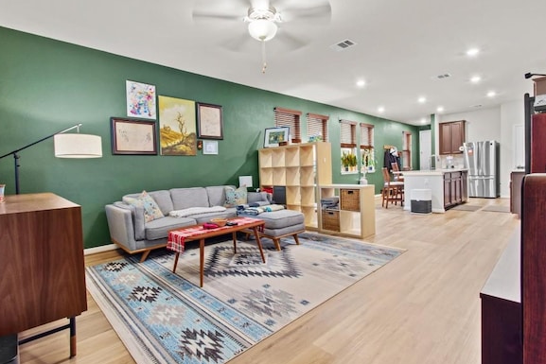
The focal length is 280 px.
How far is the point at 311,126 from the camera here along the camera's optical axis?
7.30m

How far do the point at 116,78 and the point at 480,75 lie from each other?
6.38 meters

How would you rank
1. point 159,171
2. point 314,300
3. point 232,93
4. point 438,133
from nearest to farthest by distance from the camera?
point 314,300 < point 159,171 < point 232,93 < point 438,133

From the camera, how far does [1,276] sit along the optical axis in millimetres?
1386

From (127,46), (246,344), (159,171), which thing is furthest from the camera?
(159,171)

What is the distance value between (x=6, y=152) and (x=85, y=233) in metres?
1.31

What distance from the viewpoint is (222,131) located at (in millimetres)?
5242

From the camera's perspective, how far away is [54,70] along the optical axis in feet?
11.4

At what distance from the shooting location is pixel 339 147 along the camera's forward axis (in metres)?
8.06

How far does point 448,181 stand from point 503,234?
2597mm

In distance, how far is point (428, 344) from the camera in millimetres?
1780

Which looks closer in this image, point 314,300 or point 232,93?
point 314,300

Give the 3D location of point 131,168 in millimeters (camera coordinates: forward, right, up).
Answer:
(4138, -2133, 200)

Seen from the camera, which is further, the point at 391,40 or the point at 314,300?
the point at 391,40

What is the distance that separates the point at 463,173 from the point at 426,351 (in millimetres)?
7377

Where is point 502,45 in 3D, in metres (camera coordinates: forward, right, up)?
(4.07, 3.27, 1.94)

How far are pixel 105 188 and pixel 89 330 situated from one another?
238cm

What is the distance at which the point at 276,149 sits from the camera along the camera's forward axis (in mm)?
5363

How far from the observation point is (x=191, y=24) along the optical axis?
319 centimetres

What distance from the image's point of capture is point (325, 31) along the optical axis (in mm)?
3476

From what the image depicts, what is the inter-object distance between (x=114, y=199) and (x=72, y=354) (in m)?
2.63

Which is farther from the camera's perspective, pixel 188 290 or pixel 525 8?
pixel 525 8

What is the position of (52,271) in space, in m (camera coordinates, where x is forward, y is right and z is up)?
(1.54, -1.24, -0.50)
